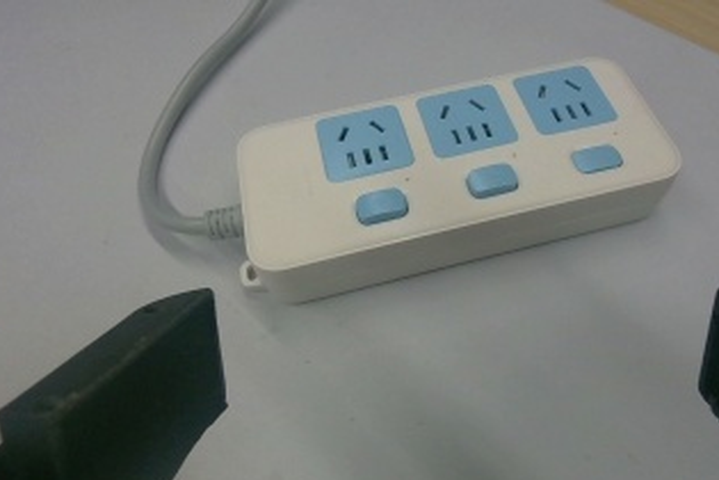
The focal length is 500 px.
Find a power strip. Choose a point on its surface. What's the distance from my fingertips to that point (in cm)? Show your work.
Where the fingertips would meet: at (456, 302), depth: about 11.2 cm
Power strip: at (453, 172), depth: about 18.6 cm
Forward = object depth - fingertip depth = 18.6 - 11.2 = 7.4 cm
Right of the fingertips: about 0.5 cm
Down from the fingertips: about -4.4 cm
Total distance = sqrt(forward^2 + right^2 + down^2) = sqrt(7.4^2 + 0.5^2 + (-4.4)^2) = 8.6 cm
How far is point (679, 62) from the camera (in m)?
0.254
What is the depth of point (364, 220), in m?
0.176
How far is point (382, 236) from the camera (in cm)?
17.5
